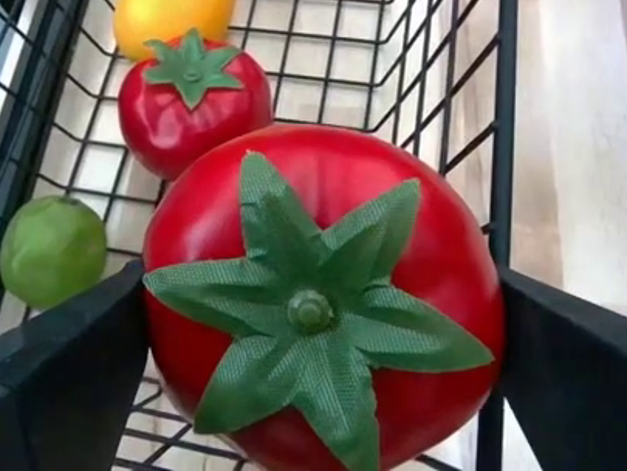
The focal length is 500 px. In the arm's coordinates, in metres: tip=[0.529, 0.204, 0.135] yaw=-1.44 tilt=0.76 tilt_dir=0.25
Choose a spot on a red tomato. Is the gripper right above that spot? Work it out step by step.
Red tomato: at (321, 293)
Going straight down, the gripper lands at: (317, 284)
Gap right in the image ≈ 0.001 m
Gap up in the image ≈ -0.008 m
Image right, in the arm's axes = (cos(yaw), sin(yaw)) = (cos(-1.44), sin(-1.44)) = (0.130, -0.991)
Image up, in the arm's axes = (-sin(yaw), cos(yaw)) = (0.991, 0.130)
Move = gap right · image right + gap up · image up = 0.001 · (0.130, -0.991) + (-0.008) · (0.991, 0.130) = (-0.008, -0.002) m
Target = tip + move = (0.529, 0.204) + (-0.008, -0.002) = (0.521, 0.202) m
Length of the move = √((-0.008)² + (-0.002)²) = 0.008 m
Lined up (within 0.02 m)? 0.008 < 0.02, so yes
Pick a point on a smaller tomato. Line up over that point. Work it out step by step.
Smaller tomato: at (191, 99)
Going straight down, the gripper lands at: (317, 284)
Gap right in the image ≈ -0.050 m
Gap up in the image ≈ 0.092 m
Image right, in the arm's axes = (cos(yaw), sin(yaw)) = (cos(-1.44), sin(-1.44)) = (0.130, -0.991)
Image up, in the arm's axes = (-sin(yaw), cos(yaw)) = (0.991, 0.130)
Move = gap right · image right + gap up · image up = -0.050 · (0.130, -0.991) + 0.092 · (0.991, 0.130) = (0.085, 0.062) m
Target = tip + move = (0.529, 0.204) + (0.085, 0.062) = (0.614, 0.266) m
Length of the move = √(0.085² + 0.062²) = 0.105 m
Lined up before the move (within 0.02 m)? 0.105 ≥ 0.02, so no
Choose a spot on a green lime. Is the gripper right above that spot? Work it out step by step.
Green lime: at (53, 248)
Going straight down, the gripper lands at: (317, 284)
Gap right in the image ≈ -0.116 m
Gap up in the image ≈ 0.039 m
Image right, in the arm's axes = (cos(yaw), sin(yaw)) = (cos(-1.44), sin(-1.44)) = (0.130, -0.991)
Image up, in the arm's axes = (-sin(yaw), cos(yaw)) = (0.991, 0.130)
Move = gap right · image right + gap up · image up = -0.116 · (0.130, -0.991) + 0.039 · (0.991, 0.130) = (0.024, 0.120) m
Target = tip + move = (0.529, 0.204) + (0.024, 0.120) = (0.553, 0.324) m
Length of the move = √(0.024² + 0.120²) = 0.122 m
Lined up (within 0.02 m)? 0.122 ≥ 0.02, so no
